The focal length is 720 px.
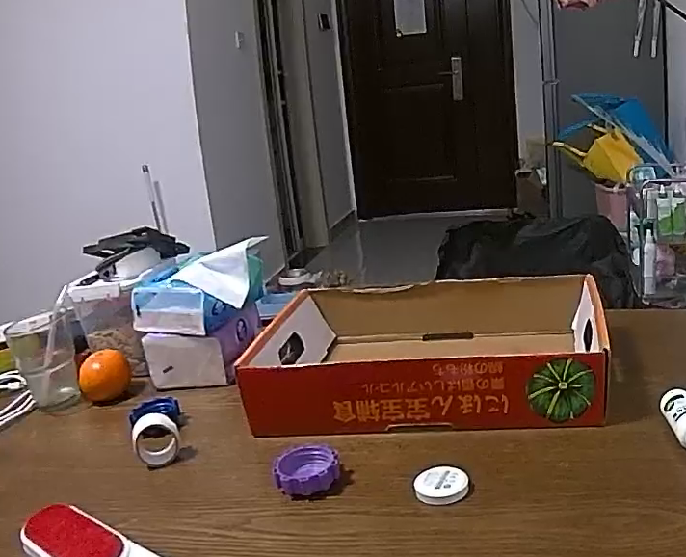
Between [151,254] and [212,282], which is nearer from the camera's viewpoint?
[212,282]

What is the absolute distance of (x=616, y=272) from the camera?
1.726 m

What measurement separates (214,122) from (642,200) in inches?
76.31

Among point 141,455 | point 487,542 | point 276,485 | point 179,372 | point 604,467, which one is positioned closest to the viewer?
point 487,542

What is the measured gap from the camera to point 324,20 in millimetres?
4750

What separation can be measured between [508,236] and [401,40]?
3421mm

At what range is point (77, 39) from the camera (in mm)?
3043

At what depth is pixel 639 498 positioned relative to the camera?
0.472 metres

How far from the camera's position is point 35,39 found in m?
3.080

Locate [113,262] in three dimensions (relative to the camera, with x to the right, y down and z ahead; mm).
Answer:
(-289, -30, 872)

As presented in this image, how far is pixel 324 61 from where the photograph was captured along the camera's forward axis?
4.765m

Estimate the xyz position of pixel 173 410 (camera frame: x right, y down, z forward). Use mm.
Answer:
(-177, 128, 723)

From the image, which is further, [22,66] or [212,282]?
[22,66]

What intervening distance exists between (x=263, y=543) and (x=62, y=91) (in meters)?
3.123

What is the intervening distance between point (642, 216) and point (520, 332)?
153.3 centimetres

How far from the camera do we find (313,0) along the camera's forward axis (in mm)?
4562

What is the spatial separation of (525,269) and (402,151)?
3413 mm

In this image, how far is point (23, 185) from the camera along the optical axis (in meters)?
3.304

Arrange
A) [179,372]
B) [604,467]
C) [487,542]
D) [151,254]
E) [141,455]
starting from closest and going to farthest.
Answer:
[487,542] → [604,467] → [141,455] → [179,372] → [151,254]

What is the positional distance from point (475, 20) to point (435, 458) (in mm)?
4667

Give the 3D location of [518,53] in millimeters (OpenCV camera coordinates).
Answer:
(1127, -1597, 4726)

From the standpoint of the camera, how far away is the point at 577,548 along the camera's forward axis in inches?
16.96

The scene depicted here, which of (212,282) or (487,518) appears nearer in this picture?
(487,518)
